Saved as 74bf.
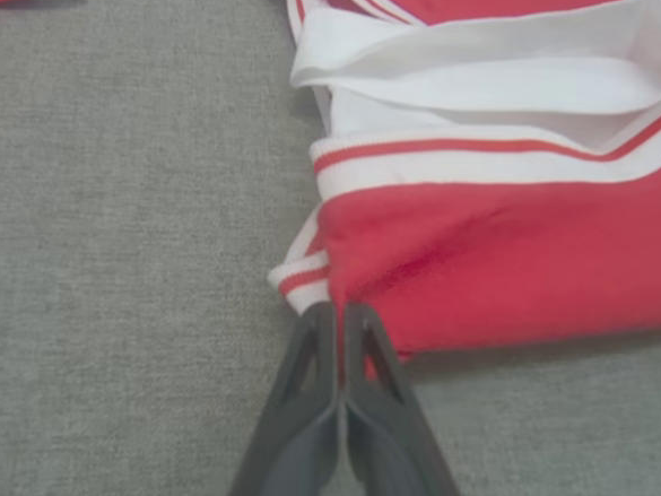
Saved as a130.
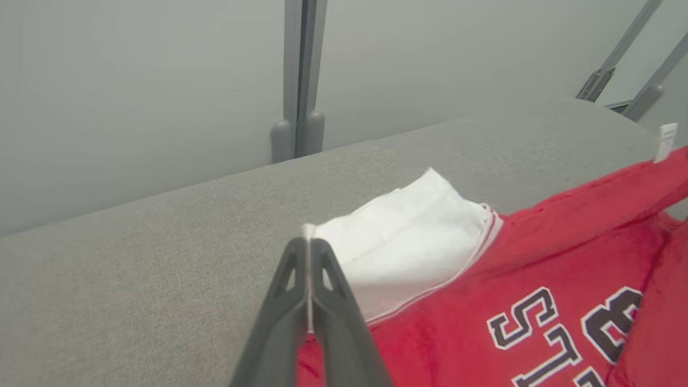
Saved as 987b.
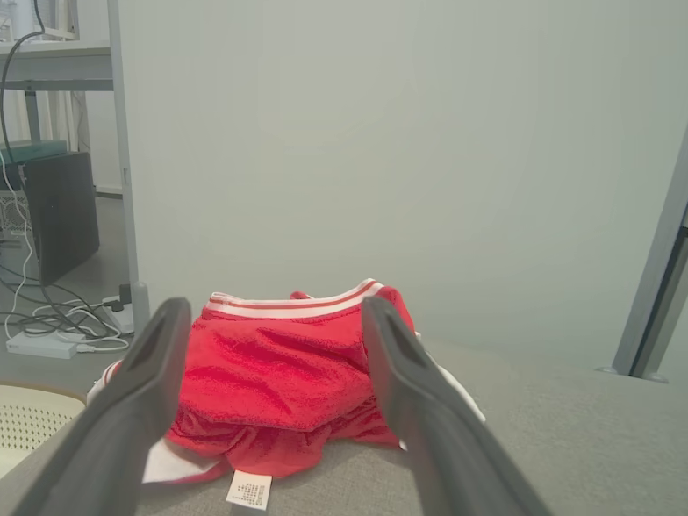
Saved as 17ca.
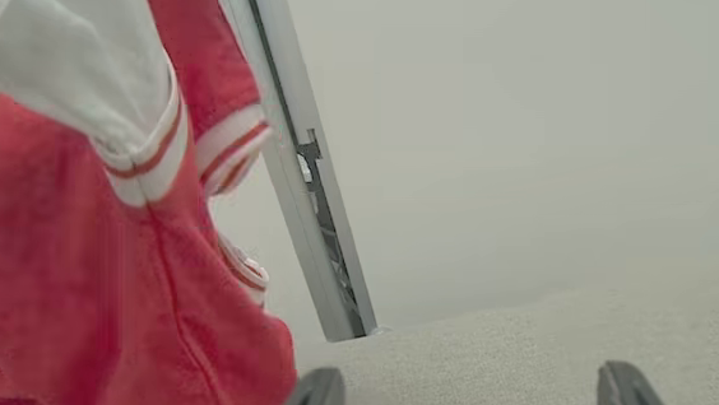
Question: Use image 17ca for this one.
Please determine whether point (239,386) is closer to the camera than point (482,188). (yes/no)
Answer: Yes

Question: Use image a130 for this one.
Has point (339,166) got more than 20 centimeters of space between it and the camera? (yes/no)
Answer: Yes

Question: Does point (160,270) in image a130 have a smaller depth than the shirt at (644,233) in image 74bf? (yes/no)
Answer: No

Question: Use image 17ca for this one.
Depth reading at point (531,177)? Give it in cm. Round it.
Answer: 73 centimeters

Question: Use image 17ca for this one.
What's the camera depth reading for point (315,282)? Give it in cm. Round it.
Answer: 79 centimeters

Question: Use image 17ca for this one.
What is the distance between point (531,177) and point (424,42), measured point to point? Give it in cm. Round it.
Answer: 19 centimeters

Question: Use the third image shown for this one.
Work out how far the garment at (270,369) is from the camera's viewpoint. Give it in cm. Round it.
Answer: 29 centimeters

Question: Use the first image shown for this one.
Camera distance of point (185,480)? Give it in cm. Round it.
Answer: 12 centimeters

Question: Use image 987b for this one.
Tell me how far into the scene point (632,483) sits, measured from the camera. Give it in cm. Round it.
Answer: 31 centimeters

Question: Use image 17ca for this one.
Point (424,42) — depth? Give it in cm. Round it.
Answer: 71 centimeters

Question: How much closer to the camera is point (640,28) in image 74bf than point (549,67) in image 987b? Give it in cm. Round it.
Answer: 49 centimeters

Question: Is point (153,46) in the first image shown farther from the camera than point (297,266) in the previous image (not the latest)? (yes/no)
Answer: No

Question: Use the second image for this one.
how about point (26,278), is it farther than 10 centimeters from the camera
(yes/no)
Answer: Yes

